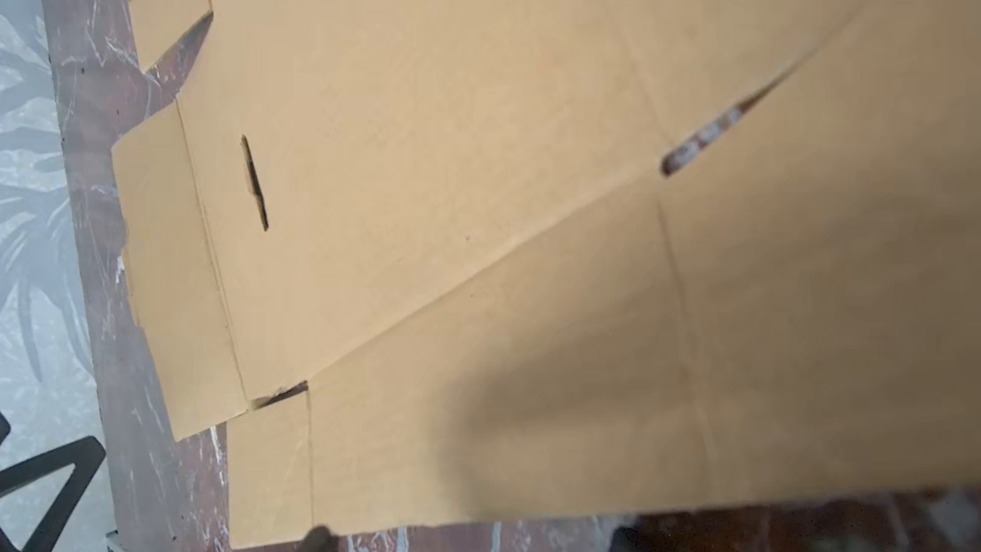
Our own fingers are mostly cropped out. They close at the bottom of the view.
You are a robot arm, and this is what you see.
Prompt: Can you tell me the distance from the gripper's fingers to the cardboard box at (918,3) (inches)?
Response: roughly 4 inches

